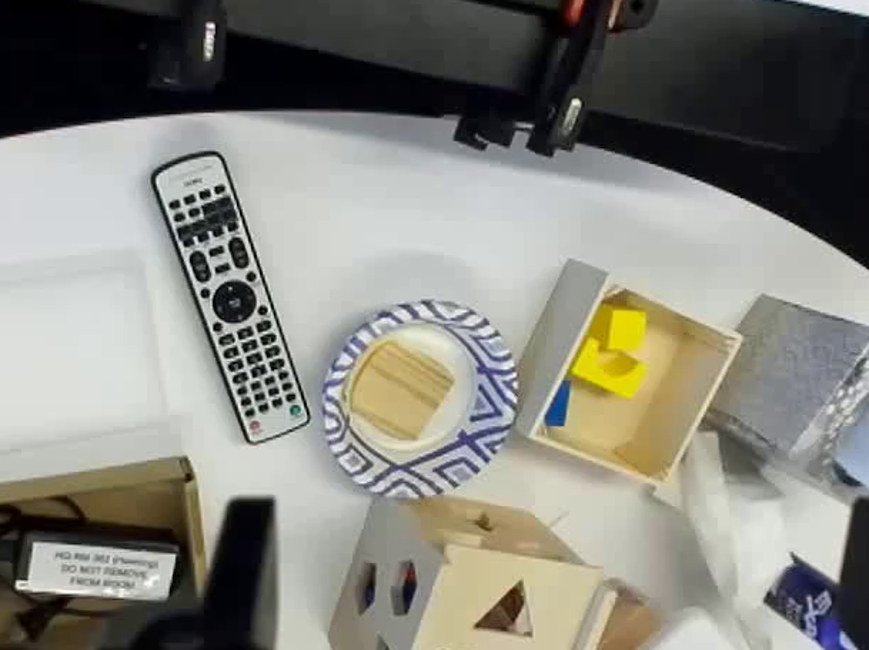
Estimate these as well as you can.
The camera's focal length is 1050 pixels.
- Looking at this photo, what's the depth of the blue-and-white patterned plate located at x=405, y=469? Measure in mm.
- Around 792 millimeters.
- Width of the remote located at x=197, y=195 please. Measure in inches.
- Approximately 1.9 inches.
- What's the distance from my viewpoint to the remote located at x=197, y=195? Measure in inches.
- 26.9 inches from the camera.
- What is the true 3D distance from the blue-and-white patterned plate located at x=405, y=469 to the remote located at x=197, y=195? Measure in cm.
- Close to 25.6 centimeters.
